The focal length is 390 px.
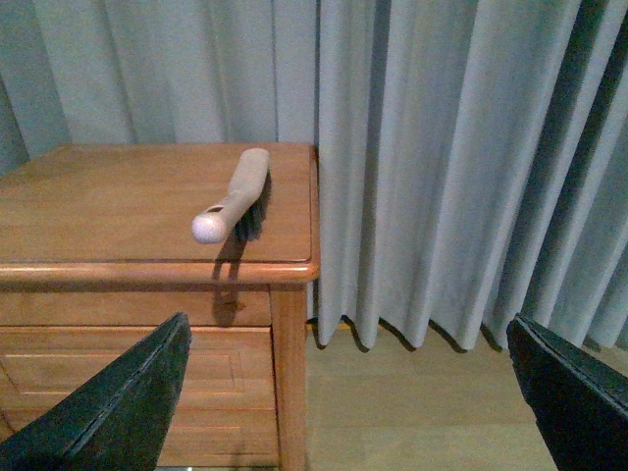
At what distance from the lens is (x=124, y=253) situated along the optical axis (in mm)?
425

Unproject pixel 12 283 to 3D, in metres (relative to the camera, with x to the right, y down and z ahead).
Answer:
(-0.318, 0.045, 0.407)

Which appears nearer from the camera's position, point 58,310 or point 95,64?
point 58,310

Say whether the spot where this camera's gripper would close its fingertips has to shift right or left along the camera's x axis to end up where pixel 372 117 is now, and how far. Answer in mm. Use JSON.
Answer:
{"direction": "right", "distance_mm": 98}

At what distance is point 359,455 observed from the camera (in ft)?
2.43

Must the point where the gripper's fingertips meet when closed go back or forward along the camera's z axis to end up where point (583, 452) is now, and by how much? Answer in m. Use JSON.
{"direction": "back", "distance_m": 0.024}

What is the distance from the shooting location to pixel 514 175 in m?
0.72

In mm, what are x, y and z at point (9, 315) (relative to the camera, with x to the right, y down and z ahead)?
(-345, 85, 438)

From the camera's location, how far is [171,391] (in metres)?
0.09

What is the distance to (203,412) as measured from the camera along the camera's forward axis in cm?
53.6

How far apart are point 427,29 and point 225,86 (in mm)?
367

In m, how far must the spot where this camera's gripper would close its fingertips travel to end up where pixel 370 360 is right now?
0.91

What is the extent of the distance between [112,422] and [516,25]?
0.78 m

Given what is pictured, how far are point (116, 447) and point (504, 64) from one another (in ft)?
2.57

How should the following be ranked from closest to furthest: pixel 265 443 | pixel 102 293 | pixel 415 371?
pixel 102 293, pixel 265 443, pixel 415 371

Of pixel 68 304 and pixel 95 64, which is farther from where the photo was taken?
pixel 95 64

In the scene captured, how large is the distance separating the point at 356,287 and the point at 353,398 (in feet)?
0.82

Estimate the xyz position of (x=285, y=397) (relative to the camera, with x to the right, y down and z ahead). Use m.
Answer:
(-0.039, 0.209, 0.516)

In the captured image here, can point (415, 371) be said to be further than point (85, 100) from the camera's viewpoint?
Yes

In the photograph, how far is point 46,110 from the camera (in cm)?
71.8

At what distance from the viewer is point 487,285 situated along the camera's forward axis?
855 millimetres

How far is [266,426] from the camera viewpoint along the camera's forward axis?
0.56m

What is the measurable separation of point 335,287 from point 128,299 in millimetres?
529

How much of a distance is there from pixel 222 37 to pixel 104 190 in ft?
1.08

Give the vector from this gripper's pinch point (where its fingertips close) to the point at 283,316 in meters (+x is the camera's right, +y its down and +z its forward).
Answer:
(-0.043, 0.064, 0.342)

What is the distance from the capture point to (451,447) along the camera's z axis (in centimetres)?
75.0

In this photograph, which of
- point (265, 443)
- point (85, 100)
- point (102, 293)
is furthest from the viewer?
point (85, 100)
